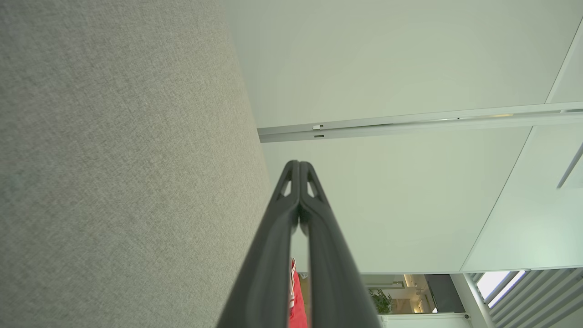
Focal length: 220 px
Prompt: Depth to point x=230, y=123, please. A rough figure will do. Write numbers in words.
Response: twenty-nine centimetres

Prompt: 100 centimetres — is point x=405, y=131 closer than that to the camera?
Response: yes

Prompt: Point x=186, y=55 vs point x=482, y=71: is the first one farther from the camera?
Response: no

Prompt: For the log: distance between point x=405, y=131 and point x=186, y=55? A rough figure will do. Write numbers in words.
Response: seventy-one centimetres

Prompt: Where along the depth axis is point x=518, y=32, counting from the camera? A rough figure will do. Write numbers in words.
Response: fifty-eight centimetres

